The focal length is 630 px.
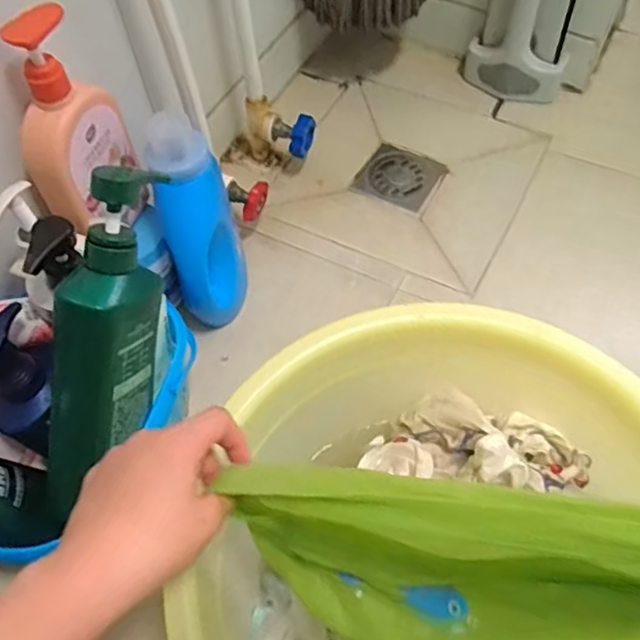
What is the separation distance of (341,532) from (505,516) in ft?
0.47

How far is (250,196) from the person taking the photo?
73.1cm

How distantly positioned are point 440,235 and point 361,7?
1.010 ft

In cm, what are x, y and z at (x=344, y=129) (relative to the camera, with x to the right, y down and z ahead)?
(3.5, -27.1, 89.1)

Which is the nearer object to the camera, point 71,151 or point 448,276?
point 71,151

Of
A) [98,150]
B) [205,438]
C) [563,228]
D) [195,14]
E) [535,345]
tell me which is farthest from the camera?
[563,228]

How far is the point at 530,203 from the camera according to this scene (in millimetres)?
800

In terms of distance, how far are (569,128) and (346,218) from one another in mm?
344

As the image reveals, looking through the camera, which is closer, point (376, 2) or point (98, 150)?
point (98, 150)

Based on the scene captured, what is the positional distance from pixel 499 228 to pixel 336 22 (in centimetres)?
34.6

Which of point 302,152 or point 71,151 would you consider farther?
point 302,152

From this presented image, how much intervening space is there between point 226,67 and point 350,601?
2.137 feet

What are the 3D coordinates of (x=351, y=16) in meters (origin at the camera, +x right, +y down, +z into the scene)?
(0.041, -0.394, 0.813)

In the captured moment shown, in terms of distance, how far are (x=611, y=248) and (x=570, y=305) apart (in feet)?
0.34

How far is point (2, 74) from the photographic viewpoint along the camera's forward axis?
1.668ft

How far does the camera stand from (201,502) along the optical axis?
13.77 inches

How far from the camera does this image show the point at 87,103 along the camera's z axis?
1.753ft

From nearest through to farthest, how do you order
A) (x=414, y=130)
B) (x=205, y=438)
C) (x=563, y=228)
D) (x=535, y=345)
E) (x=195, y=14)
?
1. (x=205, y=438)
2. (x=535, y=345)
3. (x=195, y=14)
4. (x=563, y=228)
5. (x=414, y=130)

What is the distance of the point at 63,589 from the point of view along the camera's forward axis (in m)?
0.30

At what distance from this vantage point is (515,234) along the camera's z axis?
774 millimetres

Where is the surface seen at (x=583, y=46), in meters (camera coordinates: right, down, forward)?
(0.357, -0.372, 0.852)

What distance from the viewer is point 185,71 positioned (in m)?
0.61

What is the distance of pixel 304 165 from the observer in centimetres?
85.7
